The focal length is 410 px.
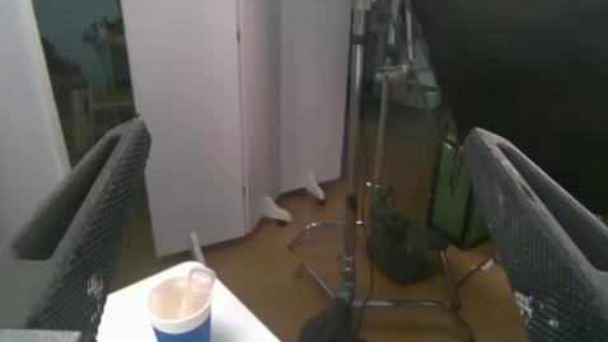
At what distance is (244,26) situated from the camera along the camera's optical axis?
1.480 metres

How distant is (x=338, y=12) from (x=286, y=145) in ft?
2.296

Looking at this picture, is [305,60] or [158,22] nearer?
[158,22]

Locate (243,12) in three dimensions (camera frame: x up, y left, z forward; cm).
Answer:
(57.1, 21.8, 144.8)

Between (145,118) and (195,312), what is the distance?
113.1cm

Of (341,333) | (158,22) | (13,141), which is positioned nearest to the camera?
(13,141)

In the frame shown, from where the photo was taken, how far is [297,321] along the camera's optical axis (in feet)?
4.884

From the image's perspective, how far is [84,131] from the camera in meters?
2.728

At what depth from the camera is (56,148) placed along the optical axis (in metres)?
0.981

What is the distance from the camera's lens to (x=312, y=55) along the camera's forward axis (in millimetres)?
1981

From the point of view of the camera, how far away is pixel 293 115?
207.5 centimetres

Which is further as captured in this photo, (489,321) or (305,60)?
(305,60)

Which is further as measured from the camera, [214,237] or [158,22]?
[214,237]

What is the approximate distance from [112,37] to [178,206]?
85.80 inches

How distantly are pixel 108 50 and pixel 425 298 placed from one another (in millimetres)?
2774

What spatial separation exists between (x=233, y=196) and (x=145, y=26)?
30.36 inches

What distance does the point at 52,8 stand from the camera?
2889 millimetres

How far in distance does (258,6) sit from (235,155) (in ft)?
1.956

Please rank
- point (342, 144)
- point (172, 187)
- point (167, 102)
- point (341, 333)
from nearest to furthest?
1. point (341, 333)
2. point (167, 102)
3. point (172, 187)
4. point (342, 144)

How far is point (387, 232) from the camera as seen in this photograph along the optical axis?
1694mm

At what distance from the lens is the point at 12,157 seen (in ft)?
3.246

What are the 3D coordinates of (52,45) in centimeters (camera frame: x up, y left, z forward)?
(97.0, 193.6, 298.6)

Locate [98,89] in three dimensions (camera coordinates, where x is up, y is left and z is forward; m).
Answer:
(0.561, 1.417, 2.716)
